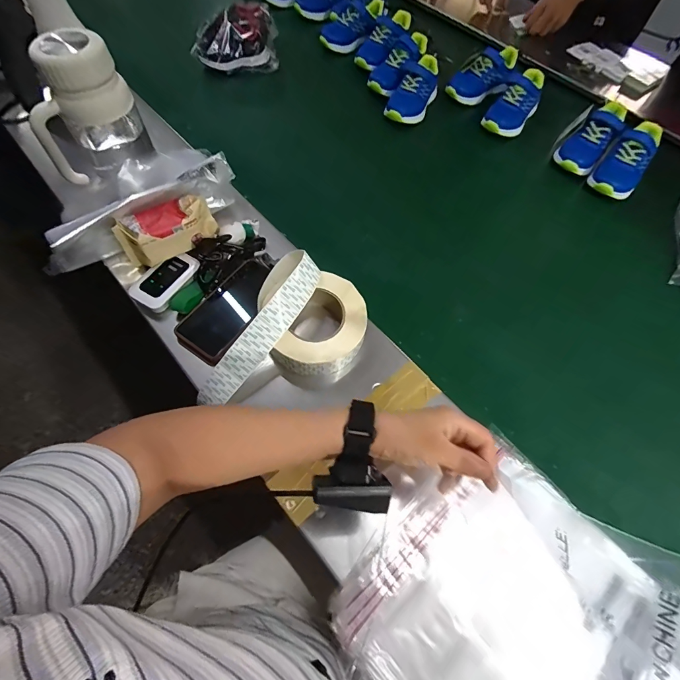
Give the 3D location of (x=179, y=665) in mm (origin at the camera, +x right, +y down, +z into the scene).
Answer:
(-77, 157, 183)

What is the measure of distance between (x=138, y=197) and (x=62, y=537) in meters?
0.468

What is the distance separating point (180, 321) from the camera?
523 mm

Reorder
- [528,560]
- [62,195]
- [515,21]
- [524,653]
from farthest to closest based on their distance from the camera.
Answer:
[515,21] > [62,195] > [528,560] > [524,653]

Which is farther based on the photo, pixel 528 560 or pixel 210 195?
pixel 210 195

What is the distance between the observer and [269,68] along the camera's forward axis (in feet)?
2.955

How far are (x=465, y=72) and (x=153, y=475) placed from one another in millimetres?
956

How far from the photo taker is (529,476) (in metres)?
0.448

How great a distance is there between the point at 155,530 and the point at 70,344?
3.711 feet

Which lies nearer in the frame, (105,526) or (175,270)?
(105,526)

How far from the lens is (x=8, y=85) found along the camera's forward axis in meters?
0.809

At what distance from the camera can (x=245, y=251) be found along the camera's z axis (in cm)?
56.3

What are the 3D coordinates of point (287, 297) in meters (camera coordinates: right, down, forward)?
(-0.066, -0.054, 0.479)

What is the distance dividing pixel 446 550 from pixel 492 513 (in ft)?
0.219

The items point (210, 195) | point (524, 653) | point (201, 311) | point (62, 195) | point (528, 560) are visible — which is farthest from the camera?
point (62, 195)

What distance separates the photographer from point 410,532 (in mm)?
416

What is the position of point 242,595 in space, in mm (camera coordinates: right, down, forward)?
(-118, 310, 460)

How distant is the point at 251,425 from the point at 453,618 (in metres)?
0.286

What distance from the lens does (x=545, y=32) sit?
3.008 feet

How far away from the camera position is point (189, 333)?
517 mm

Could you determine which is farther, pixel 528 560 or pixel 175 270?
pixel 175 270

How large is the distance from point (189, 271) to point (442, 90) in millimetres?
721

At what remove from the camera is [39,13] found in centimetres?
78.3
